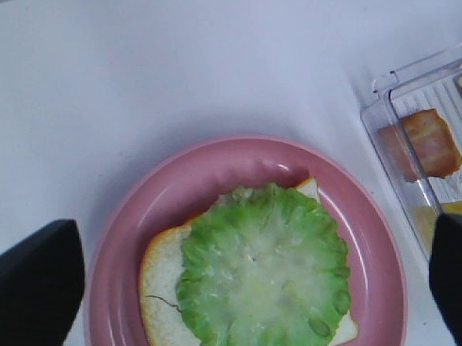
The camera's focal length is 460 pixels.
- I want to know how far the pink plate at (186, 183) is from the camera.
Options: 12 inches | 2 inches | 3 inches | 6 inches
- 12 inches
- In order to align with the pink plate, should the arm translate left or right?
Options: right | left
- left
